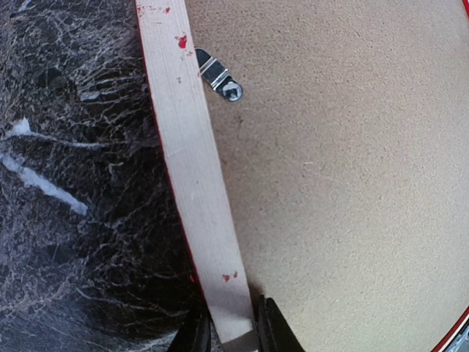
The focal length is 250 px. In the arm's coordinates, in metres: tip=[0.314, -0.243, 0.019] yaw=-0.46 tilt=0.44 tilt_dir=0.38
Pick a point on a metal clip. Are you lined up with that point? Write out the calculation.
Metal clip: pixel (214, 72)
Spot straight below the gripper: (234, 310)
Offset right in the picture ≈ -0.005 m
Offset up in the picture ≈ 0.092 m
Picture right, in the arm's axes = (cos(yaw), sin(yaw)) = (cos(-0.46), sin(-0.46)) = (0.896, -0.444)
Picture up, in the arm's axes = (-sin(yaw), cos(yaw)) = (0.444, 0.896)
Move = offset right × picture right + offset up × picture up = -0.005 × (0.896, -0.444) + 0.092 × (0.444, 0.896) = (0.036, 0.085) m
New position = tip + move = (0.314, -0.243) + (0.036, 0.085) = (0.350, -0.158) m
Length of the move = √(0.036² + 0.085²) = 0.092 m
Lined up (within 0.02 m)? 0.092 ≥ 0.02, so no
